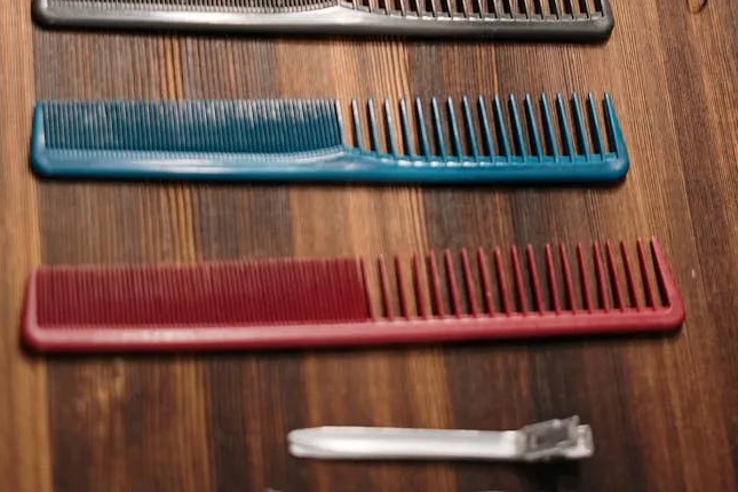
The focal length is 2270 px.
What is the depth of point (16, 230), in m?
0.65
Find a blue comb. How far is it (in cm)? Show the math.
Pixel: (328, 142)
Endpoints: (34, 139), (624, 142)
Apparent size = sqrt((624 - 34)^2 + (142 - 139)^2) = 590 px
True size: about 17.8 cm
Distance from the camera = focal length * true size / apparent size = 2270 * 17.8 / 590 = 68.5 cm
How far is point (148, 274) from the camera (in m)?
0.65
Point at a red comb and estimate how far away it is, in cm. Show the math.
Pixel: (352, 300)
Endpoints: (23, 314), (674, 287)
Apparent size = sqrt((674 - 23)^2 + (314 - 287)^2) = 652 px
True size: about 19.1 cm
Distance from the camera = focal length * true size / apparent size = 2270 * 19.1 / 652 = 66.5 cm
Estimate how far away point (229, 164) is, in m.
0.67
